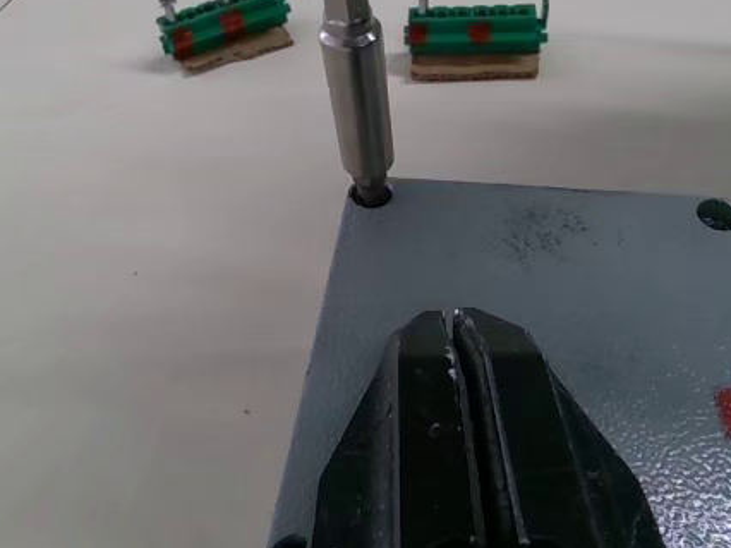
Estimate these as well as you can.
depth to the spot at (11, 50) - 0.270 m.
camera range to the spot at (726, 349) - 0.101 m.
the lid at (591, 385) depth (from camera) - 0.099 m.
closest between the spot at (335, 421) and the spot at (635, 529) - The spot at (635, 529).
